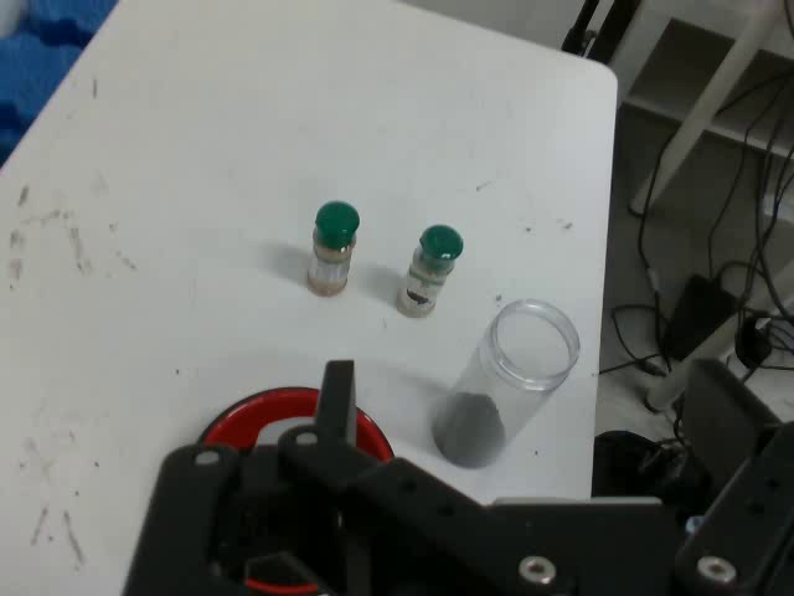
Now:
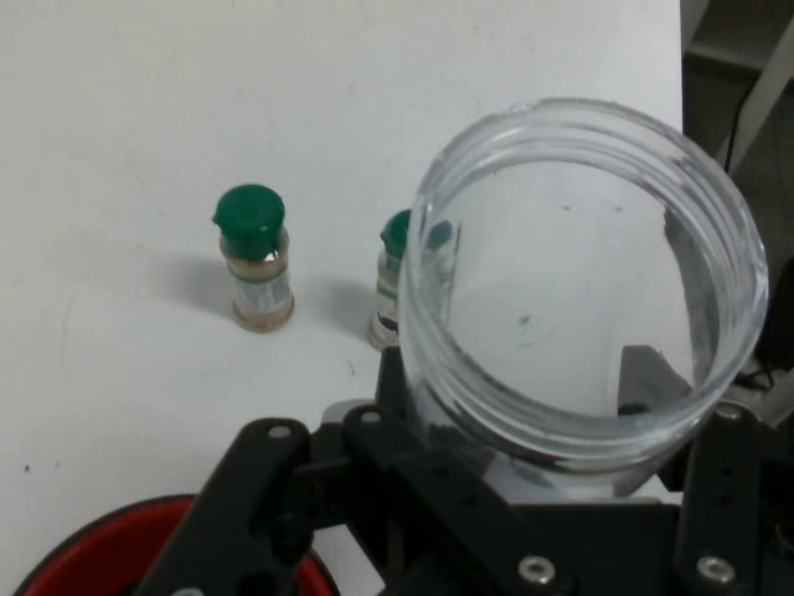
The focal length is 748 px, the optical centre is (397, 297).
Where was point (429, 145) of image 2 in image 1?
[437, 176]
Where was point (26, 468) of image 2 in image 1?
[177, 371]
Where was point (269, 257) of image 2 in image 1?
[343, 249]
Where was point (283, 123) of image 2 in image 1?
[335, 152]
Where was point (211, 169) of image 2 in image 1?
[287, 182]
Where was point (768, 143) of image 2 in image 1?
[684, 179]
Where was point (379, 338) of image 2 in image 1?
[404, 305]
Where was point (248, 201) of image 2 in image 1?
[338, 212]
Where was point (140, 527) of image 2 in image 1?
[272, 404]
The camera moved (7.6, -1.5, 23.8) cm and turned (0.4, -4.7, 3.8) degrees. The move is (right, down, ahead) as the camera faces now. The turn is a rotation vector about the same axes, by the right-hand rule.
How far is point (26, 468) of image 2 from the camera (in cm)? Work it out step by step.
Match in image 1: (177, 371)
Lens distortion: small
Corrected for the turn = (177, 371) rotated by (-0.4, 4.7, -3.8) degrees = (247, 387)
Parallax in x = 247 - 26 = 221 px
Pixels from centre = 247 - 397 = -150 px
Depth = (focal length × move right - pixels from centre × move ahead) / parallax = (748 × 7.6 - (-150) × 23.8) / 221 = (5684.8 - (-3570)) / 221 = 9254.8 / 221 = 41.9 cm
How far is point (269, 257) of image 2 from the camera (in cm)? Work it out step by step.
Match in image 1: (343, 249)
Lens distortion: small
Corrected for the turn = (343, 249) rotated by (-0.4, 4.7, -3.8) degrees = (402, 256)
Parallax in x = 402 - 269 = 133 px
Pixels from centre = 402 - 397 = 5 px
Depth = (focal length × move right - pixels from centre × move ahead) / parallax = (748 × 7.6 - 5 × 23.8) / 133 = (5684.8 - 119) / 133 = 5565.8 / 133 = 41.8 cm
